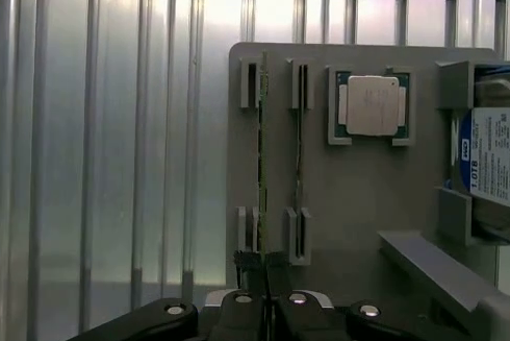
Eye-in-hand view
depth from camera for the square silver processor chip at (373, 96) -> approximately 29.7 centimetres
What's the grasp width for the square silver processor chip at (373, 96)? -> approximately 3.9 centimetres
